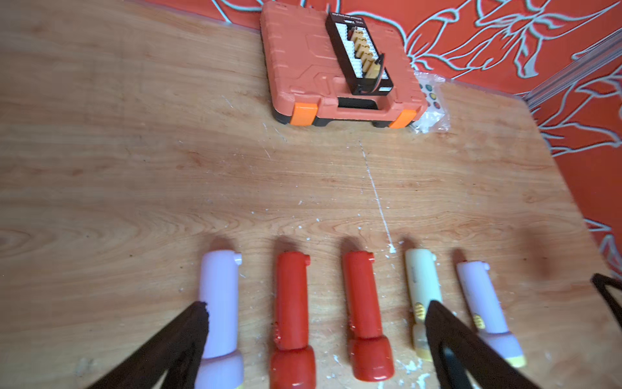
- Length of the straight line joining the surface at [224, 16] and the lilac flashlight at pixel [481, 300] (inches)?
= 22.9
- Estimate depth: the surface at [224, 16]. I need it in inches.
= 14.9
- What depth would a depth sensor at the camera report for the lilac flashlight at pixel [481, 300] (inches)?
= 11.8
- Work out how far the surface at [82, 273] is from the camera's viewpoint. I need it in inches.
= 8.2
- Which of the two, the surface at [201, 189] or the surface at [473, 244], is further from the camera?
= surface at [473, 244]
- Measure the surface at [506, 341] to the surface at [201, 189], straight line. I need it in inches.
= 17.1
